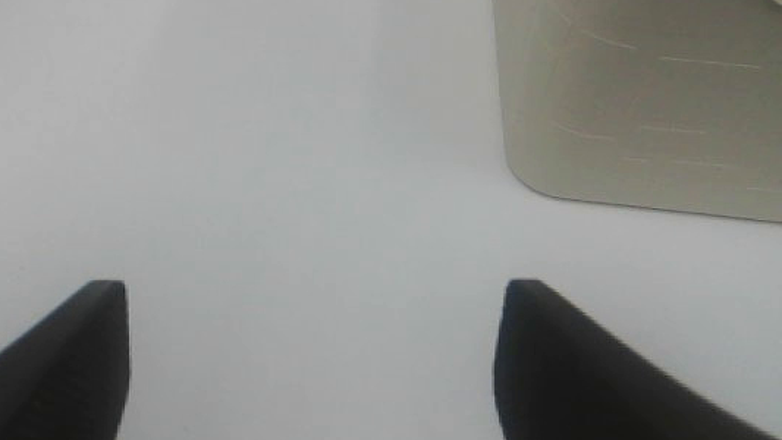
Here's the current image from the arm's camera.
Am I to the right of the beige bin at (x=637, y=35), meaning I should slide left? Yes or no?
No
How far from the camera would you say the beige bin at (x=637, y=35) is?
~0.339 m
